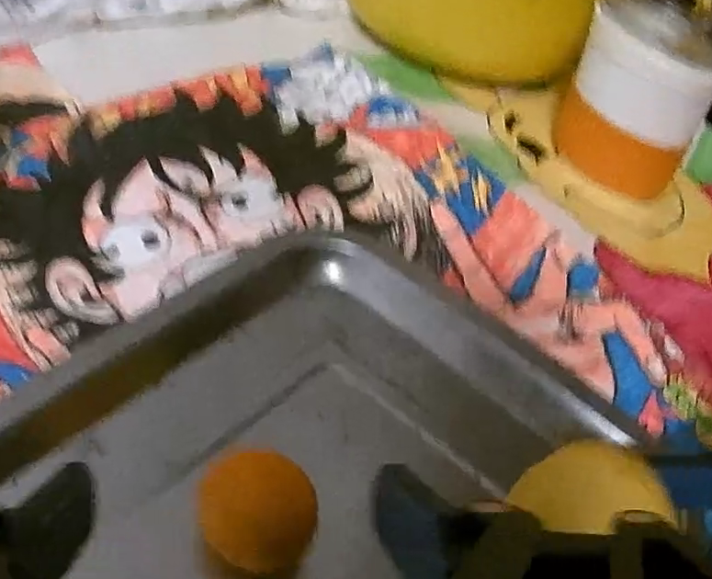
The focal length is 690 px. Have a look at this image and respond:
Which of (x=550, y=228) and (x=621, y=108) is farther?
(x=621, y=108)

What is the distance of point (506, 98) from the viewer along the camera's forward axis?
1.425 feet

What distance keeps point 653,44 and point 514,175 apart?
0.105 metres

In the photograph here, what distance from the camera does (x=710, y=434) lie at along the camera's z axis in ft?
0.802

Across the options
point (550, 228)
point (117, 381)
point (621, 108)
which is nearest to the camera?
point (117, 381)

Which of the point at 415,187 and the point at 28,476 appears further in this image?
the point at 415,187

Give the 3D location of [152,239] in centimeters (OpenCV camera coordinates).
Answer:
(-8.4, -2.1, 27.2)

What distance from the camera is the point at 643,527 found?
9.7 centimetres

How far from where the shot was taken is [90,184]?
0.287 m

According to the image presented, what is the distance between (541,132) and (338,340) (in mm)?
234

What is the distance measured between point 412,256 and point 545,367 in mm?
82

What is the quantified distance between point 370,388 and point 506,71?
0.262 metres

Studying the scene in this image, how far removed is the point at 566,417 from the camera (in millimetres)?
241

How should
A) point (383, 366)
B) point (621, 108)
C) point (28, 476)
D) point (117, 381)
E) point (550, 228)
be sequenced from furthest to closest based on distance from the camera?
point (621, 108) > point (550, 228) > point (383, 366) > point (117, 381) > point (28, 476)

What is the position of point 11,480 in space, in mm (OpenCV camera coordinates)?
(-105, 59, 185)

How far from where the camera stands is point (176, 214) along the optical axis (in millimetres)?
284

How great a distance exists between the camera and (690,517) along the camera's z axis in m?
0.216

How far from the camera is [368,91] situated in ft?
1.216

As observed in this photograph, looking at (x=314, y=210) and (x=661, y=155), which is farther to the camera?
(x=661, y=155)

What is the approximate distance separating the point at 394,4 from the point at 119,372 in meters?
0.289

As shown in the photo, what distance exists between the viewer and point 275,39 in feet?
1.398

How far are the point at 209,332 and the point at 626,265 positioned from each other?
211 mm

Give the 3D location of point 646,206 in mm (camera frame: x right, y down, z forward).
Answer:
(175, -49, 379)
